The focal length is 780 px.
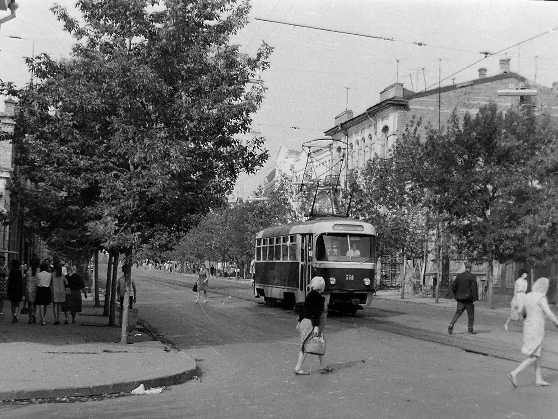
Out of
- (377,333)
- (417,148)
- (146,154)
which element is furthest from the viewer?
(417,148)

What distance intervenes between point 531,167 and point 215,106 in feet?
60.0

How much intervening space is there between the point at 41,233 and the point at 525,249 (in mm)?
19029

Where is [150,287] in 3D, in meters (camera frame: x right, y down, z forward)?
(-9.15, 5.51, 55.08)

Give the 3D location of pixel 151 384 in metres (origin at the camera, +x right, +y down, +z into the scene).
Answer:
(-1.90, 2.60, 11.52)

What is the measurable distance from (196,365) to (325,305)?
245 cm

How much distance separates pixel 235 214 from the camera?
250 ft

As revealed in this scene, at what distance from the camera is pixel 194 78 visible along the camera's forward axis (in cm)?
1653

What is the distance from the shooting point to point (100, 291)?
47.6 meters

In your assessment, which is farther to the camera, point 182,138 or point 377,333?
point 377,333

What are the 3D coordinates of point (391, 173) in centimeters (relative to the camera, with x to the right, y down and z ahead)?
(608, -193, 4215)

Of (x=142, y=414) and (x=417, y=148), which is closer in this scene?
(x=142, y=414)

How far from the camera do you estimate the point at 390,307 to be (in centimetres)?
3317

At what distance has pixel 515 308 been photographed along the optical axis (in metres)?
12.8

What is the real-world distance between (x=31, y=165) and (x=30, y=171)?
1.12 feet

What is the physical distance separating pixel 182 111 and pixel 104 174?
2092mm

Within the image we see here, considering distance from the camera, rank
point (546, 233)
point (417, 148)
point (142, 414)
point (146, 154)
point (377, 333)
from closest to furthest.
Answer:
point (142, 414) < point (146, 154) < point (377, 333) < point (546, 233) < point (417, 148)

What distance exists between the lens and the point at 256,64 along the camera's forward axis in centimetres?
1701

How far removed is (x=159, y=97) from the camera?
16086 millimetres

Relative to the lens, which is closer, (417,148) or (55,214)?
(55,214)

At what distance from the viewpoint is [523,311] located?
11.7 meters

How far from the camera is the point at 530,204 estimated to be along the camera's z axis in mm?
30073

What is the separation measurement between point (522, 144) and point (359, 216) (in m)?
13.5
